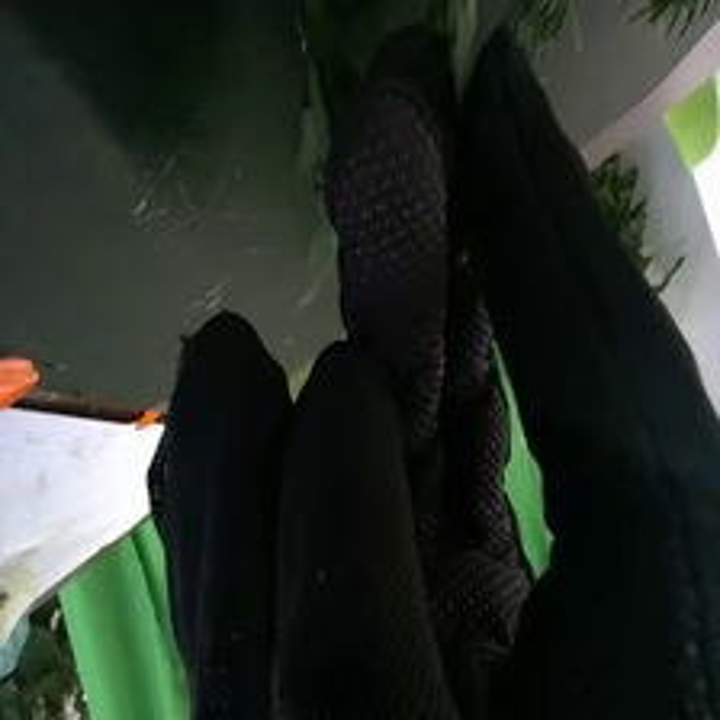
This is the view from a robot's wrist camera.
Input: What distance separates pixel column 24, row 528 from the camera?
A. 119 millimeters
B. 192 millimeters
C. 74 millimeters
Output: B
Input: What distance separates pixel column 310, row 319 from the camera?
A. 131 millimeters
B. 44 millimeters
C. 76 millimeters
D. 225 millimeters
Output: D
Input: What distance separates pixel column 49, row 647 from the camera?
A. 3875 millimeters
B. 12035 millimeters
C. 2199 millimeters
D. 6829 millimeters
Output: C
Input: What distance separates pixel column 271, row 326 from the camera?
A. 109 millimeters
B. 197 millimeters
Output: B
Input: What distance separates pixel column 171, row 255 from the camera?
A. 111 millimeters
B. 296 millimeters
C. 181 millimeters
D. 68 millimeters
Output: A
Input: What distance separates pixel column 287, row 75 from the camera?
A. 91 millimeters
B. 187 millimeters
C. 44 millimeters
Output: A
